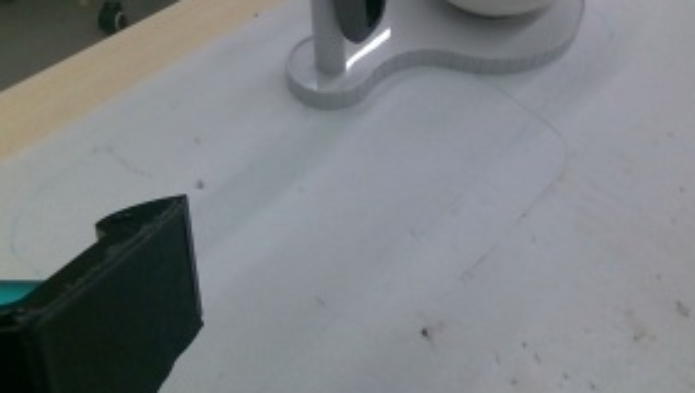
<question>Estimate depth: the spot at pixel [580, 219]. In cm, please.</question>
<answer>Roughly 31.0 centimeters</answer>
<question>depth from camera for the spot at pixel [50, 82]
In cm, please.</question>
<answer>Roughly 38.8 centimeters</answer>
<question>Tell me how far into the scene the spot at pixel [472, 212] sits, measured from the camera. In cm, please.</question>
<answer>Roughly 31.2 centimeters</answer>
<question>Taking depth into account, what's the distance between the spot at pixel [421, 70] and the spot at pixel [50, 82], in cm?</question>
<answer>Roughly 25.8 centimeters</answer>
